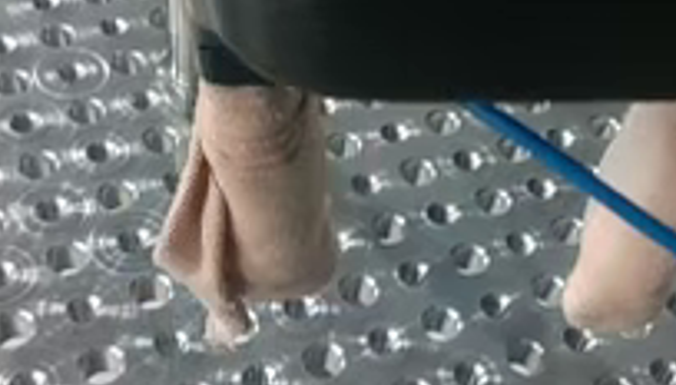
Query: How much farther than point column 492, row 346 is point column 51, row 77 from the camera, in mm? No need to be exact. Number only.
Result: 40
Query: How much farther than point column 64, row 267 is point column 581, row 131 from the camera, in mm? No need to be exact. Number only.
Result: 43
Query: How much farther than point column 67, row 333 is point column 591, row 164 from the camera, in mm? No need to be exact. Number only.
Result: 48
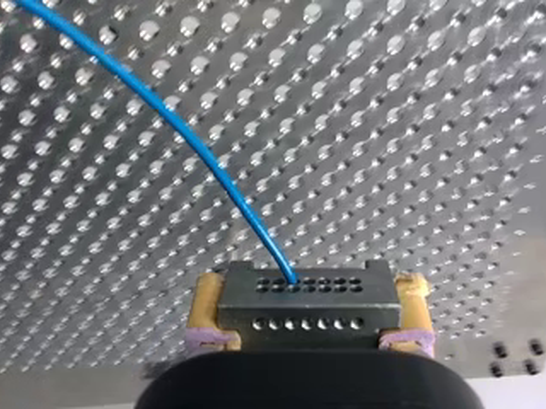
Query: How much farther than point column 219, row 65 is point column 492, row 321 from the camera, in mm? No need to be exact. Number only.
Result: 128
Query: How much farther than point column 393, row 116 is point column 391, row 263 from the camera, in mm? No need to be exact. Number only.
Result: 79
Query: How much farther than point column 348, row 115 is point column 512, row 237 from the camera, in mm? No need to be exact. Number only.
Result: 53
